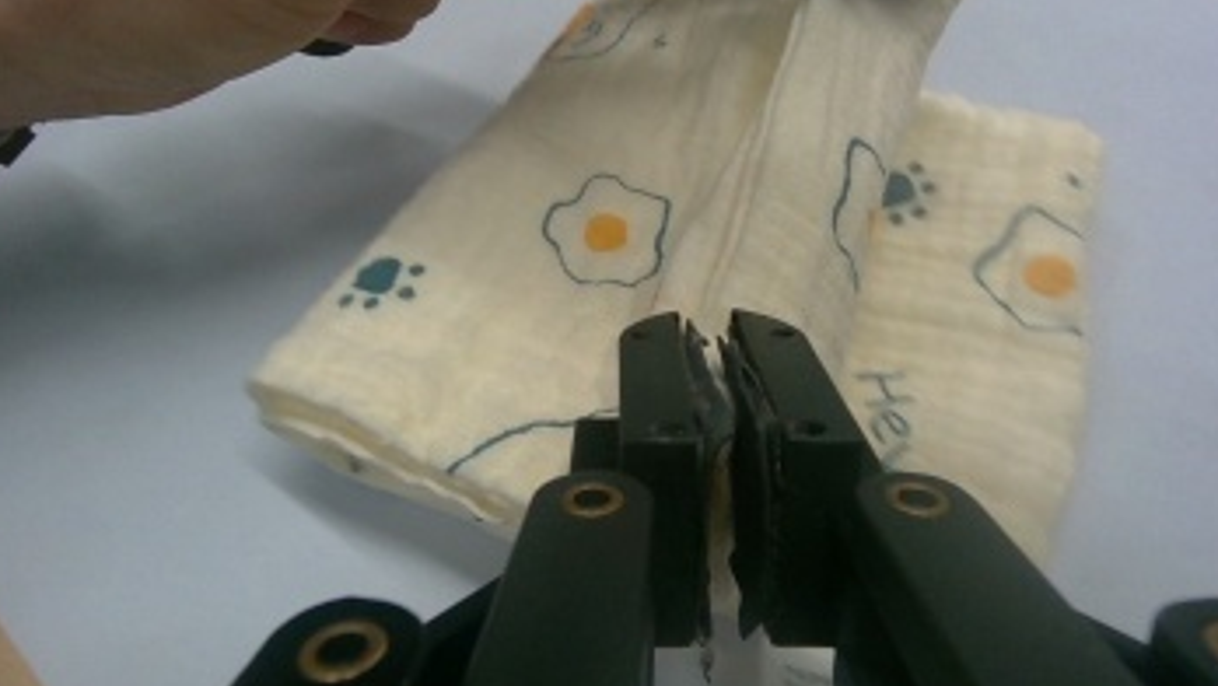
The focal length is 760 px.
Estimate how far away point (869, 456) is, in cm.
7.7
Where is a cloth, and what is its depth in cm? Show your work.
Pixel: (533, 250)
Opposite edges: (375, 240), (1075, 235)
Span in the image = sqrt((1075 - 375)^2 + (240 - 235)^2) = 700 px
Physical span: about 15.6 cm
Distance = focal length * physical span / span in the image = 760 * 15.6 / 700 = 16.9 cm
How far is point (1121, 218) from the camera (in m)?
0.183
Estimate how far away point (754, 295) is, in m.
0.114
